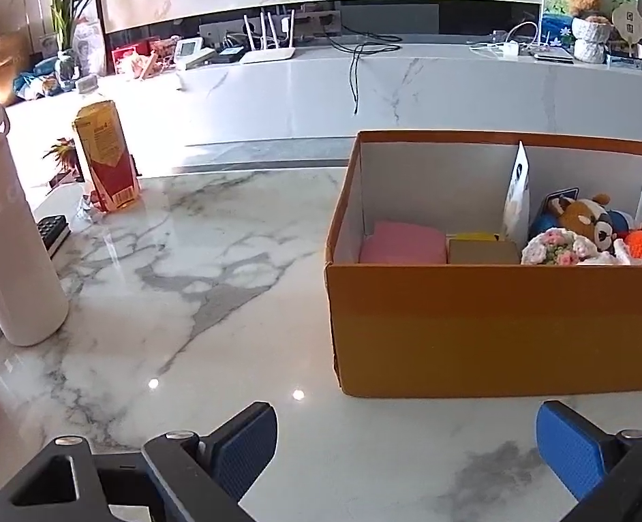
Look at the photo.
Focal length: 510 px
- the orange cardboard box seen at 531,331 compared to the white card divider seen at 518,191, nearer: the orange cardboard box
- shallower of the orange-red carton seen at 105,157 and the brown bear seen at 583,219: the brown bear
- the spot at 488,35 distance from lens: 70.7 inches
